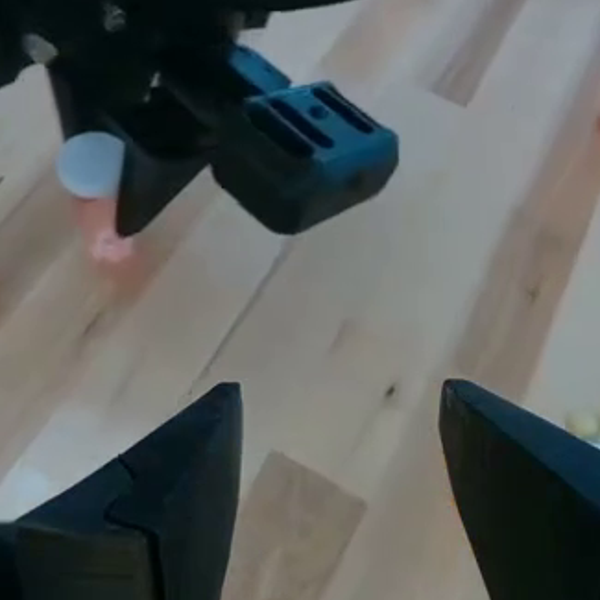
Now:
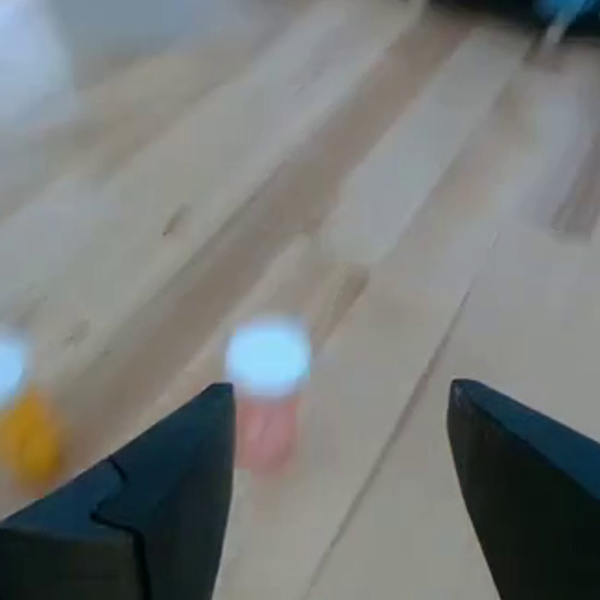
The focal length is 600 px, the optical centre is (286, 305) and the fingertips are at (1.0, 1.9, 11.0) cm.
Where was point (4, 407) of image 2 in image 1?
out of view
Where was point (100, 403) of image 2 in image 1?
[15, 248]
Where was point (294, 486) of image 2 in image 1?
[171, 301]
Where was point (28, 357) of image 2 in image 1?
out of view
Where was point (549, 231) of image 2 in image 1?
[431, 96]
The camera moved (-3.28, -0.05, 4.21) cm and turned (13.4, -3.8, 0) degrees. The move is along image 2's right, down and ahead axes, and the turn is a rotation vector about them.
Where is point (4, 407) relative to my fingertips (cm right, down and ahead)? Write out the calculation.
Match in image 1: out of view, so can't triangulate
Depth ≈ 18.0 cm
Right of the camera = (x − centre x) × depth / focal length = (4 − 286) × 18.0 / 600 = -8.5 cm
Down from the camera = (y − centre y) × depth / focal length = (407 − 305) × 18.0 / 600 = 3.1 cm
From the fingertips = (right, down, depth) − fingertips = (-8.5, 3.1, 18.0) − (1.0, 1.9, 11.0) = (-9.5, 1.2, 7.0) cm
Between the fingers? no
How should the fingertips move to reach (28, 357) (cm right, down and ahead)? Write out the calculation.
Match in image 1: out of view, so can't triangulate
Depth ≈ 25.6 cm
Right of the camera = (x − centre x) × depth / focal length = (28 − 286) × 25.6 / 600 = -11.0 cm
Down from the camera = (y − centre y) × depth / focal length = (357 − 305) × 25.6 / 600 = 2.2 cm
From the fingertips = (right, down, depth) − fingertips = (-11.0, 2.2, 25.6) − (1.0, 1.9, 11.0) = (-12.0, 0.3, 14.6) cm
Between the fingers? no
